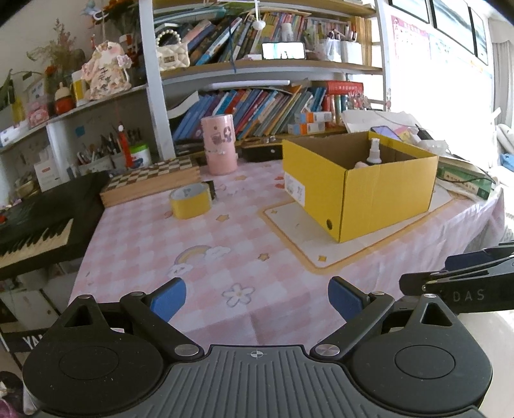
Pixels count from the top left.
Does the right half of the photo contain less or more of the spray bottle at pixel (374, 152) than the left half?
more
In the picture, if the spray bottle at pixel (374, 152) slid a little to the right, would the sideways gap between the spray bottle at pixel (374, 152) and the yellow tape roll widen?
yes
